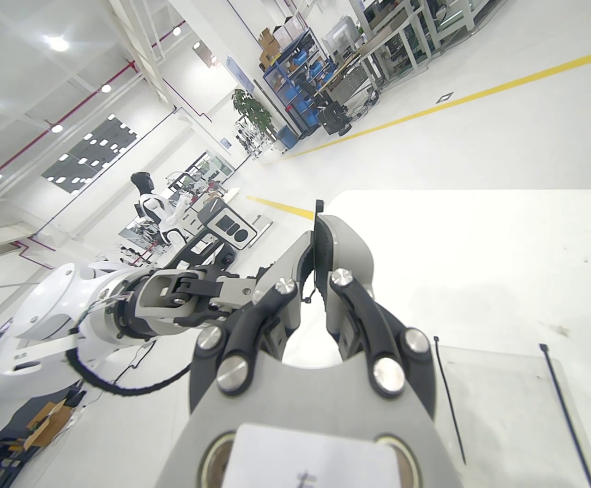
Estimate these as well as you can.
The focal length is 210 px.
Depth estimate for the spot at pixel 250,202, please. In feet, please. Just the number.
14
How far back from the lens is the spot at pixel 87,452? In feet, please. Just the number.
7
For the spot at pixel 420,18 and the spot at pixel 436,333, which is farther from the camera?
spot at pixel 420,18
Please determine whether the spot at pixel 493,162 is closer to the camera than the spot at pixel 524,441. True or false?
False.
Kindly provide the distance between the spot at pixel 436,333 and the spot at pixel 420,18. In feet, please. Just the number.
14
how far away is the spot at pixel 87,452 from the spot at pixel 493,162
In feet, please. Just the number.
14
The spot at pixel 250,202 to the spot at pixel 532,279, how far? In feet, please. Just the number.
14
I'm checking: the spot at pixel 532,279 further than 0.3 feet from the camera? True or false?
True.
